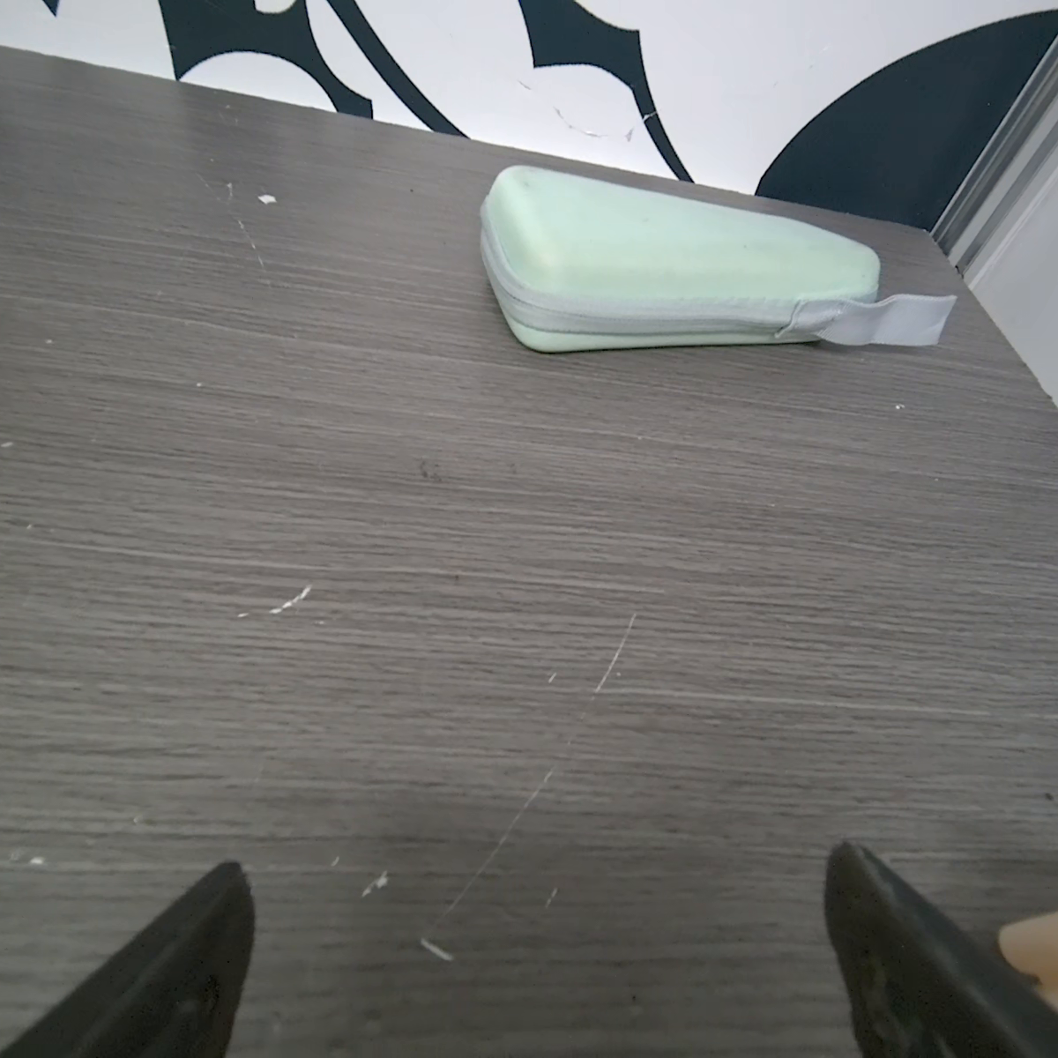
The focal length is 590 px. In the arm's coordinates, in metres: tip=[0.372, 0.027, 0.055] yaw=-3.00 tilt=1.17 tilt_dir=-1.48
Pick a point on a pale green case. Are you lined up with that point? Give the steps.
Pale green case: at (617, 266)
Spot straight below the gripper: (516, 920)
Error right in the image ≈ 0.027 m
Error up in the image ≈ 0.190 m
Image right, in the arm's axes = (cos(yaw), sin(yaw)) = (cos(-3.00), sin(-3.00)) = (-0.990, -0.141)
Image up, in the arm's axes = (-sin(yaw), cos(yaw)) = (0.141, -0.990)
Move = error right * image right + error up * image up = 0.027 * (-0.990, -0.141) + 0.190 * (0.141, -0.990) = (0.000, -0.192) m
Goal = tip + move = (0.372, 0.027) + (0.000, -0.192) = (0.372, -0.165) m
Length of the move = sqrt(0.000^2 + (-0.192)^2) = 0.192 m
Lined up (within 0.02 m)? 0.192 >= 0.02, so no
